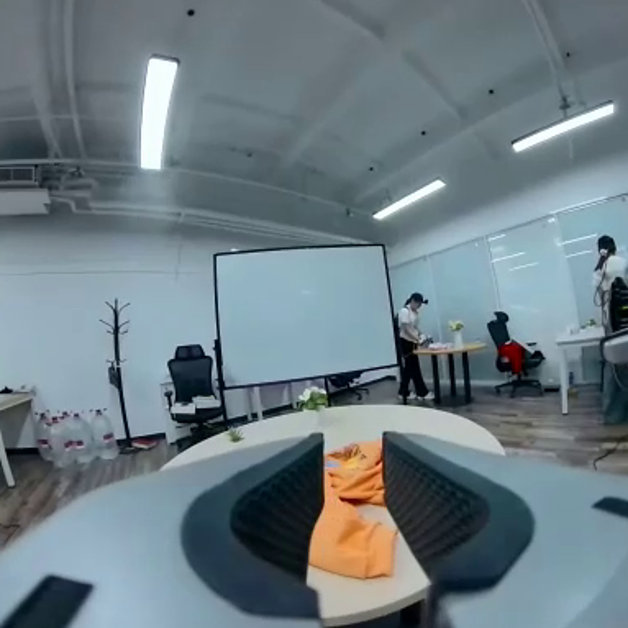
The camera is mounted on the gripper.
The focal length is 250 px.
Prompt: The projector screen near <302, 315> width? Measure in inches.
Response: It's about 46.9 in across.

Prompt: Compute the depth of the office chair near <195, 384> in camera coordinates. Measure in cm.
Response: Close to 255.3 cm.

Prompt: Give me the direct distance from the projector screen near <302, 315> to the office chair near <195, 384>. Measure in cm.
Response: approx 192.0 cm

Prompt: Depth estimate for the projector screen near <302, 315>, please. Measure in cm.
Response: I'd say 160.9 cm.

